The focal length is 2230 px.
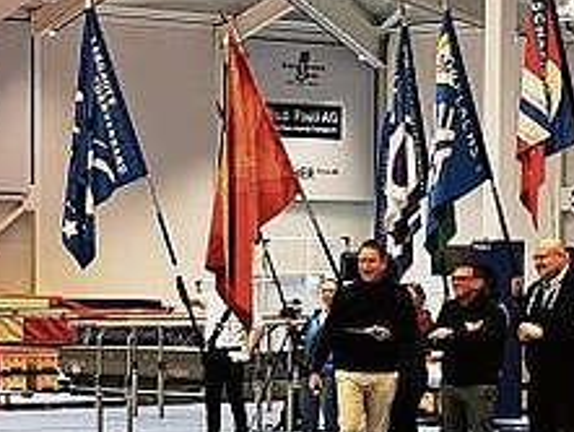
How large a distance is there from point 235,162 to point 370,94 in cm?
2276

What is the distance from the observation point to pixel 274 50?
3937cm

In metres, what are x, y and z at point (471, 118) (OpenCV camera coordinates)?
(1.55, -0.82, 18.98)

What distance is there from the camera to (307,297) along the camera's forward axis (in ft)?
120

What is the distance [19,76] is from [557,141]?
60.0 ft

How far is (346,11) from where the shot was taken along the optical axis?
37582 millimetres

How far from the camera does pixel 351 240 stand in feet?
130

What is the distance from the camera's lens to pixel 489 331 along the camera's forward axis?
14713 millimetres

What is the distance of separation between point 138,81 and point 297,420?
16751mm

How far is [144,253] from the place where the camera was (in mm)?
38071

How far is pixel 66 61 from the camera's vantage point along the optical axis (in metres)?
37.1

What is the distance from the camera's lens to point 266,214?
1818 cm

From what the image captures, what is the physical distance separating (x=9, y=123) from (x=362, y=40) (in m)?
6.21

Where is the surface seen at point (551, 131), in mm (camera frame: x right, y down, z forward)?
(2347, -744, 19975)

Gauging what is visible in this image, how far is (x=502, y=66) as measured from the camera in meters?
20.2

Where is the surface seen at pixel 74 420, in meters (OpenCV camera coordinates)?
(-2.37, 2.27, 24.65)

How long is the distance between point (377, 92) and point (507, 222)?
20182 millimetres
